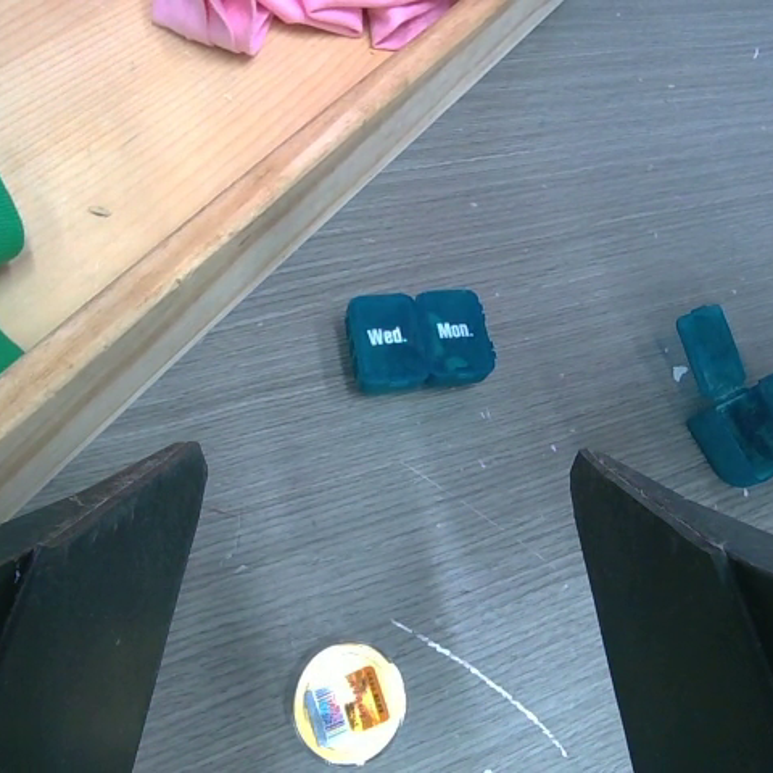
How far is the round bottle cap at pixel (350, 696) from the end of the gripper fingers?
roughly 104 mm
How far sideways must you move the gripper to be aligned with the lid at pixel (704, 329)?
140 mm to the right
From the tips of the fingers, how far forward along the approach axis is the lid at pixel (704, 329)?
roughly 118 mm
